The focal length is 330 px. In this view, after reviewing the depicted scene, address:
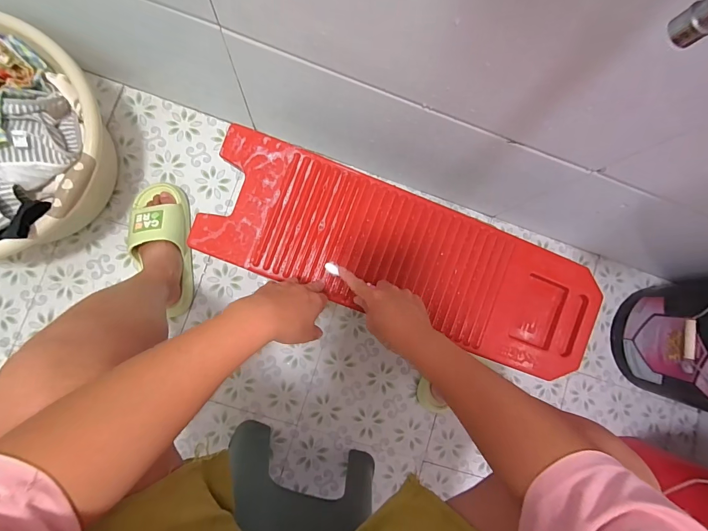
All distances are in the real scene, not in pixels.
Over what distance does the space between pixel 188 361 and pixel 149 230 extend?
0.491m

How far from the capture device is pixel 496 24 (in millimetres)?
339

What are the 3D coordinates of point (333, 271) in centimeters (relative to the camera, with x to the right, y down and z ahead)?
(-3.0, 0.9, 47.2)

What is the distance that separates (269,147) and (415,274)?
11.42 inches

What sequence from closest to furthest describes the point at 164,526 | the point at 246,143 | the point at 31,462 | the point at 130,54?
the point at 31,462, the point at 164,526, the point at 246,143, the point at 130,54

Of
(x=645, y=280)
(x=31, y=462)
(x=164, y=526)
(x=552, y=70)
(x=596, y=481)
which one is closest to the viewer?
(x=31, y=462)

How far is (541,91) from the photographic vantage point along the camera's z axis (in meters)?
0.404

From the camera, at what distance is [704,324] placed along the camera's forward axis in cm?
67.5

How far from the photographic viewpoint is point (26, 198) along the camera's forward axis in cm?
55.8

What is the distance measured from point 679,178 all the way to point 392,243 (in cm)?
73.9

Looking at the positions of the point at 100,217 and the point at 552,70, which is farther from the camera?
the point at 100,217

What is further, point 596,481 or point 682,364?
point 682,364

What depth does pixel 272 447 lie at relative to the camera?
2.363 feet

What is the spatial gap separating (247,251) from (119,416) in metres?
0.288

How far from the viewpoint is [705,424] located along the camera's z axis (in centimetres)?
84.2

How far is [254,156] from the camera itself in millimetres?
484

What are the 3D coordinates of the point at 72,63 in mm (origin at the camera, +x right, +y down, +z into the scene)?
(-466, -333, 542)

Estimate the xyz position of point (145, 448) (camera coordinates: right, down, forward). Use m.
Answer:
(-0.152, 0.133, 0.235)

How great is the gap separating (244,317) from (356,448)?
58.1cm

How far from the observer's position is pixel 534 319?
1.757 ft

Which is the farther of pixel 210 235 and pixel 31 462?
pixel 210 235

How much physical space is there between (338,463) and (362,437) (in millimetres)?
78

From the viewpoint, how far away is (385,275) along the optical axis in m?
0.492
